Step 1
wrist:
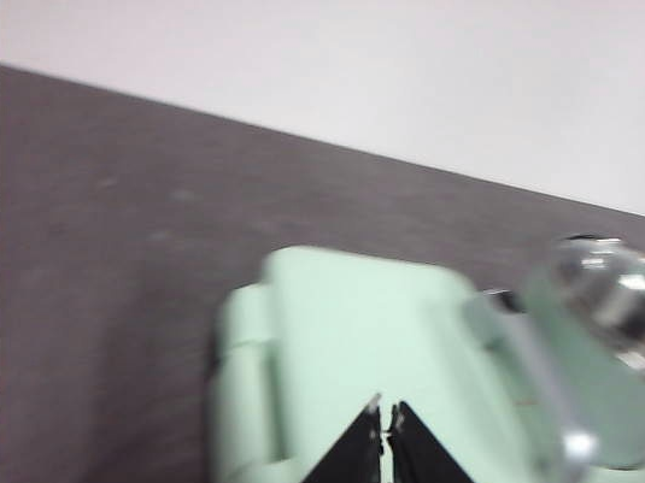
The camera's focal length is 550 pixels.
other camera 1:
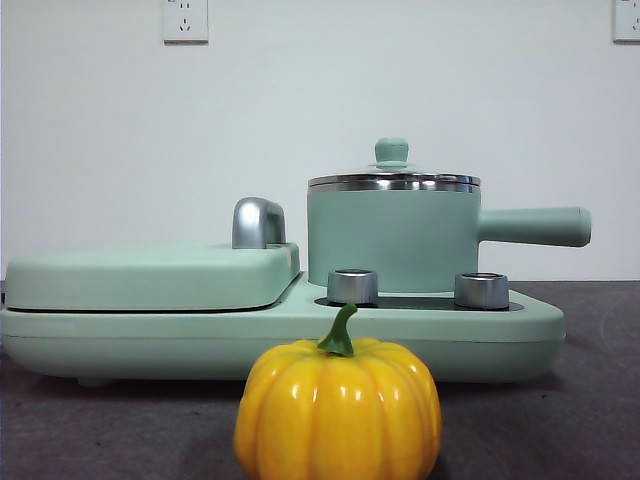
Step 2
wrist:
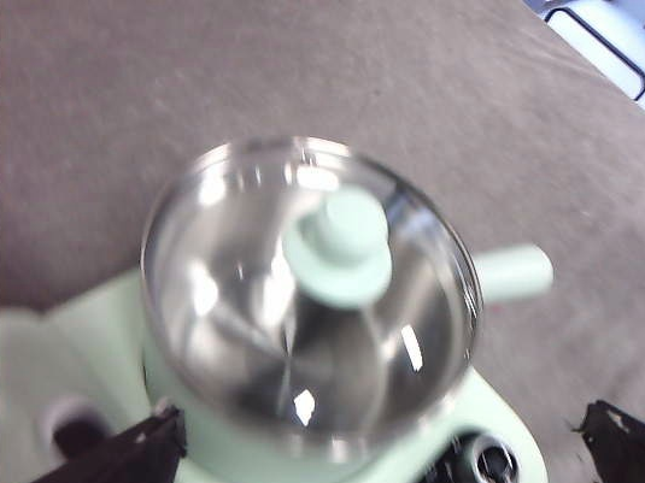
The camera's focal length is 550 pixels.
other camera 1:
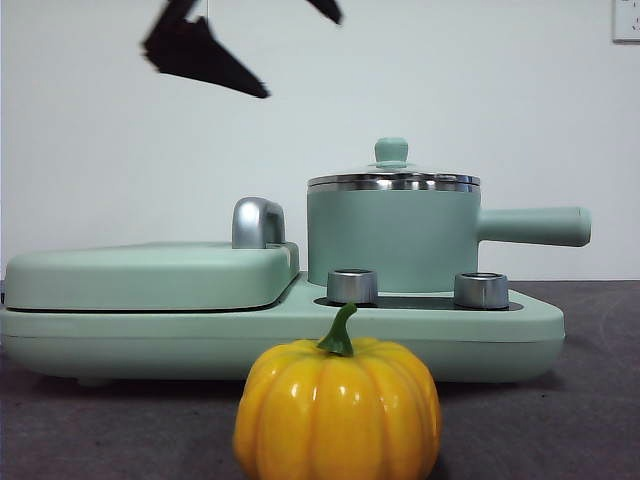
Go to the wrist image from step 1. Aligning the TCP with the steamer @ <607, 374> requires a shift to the right.
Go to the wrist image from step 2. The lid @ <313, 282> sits 11.3 cm from the gripper's fingertips.
